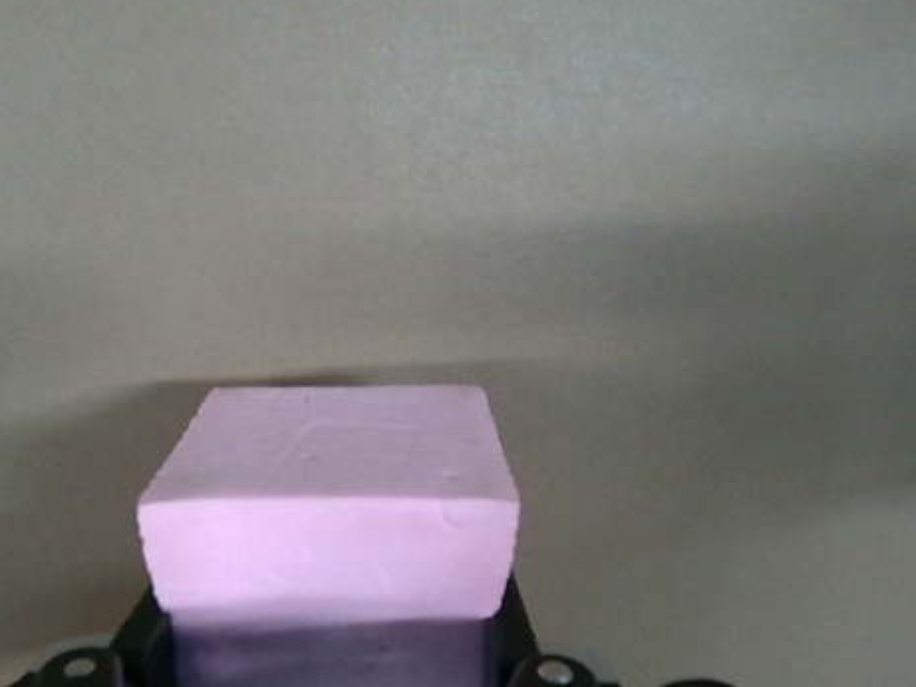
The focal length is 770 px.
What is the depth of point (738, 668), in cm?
28.3
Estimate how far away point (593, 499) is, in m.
0.253
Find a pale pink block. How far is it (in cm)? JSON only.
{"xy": [314, 503], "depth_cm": 12.7}
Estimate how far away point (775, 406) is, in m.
0.266
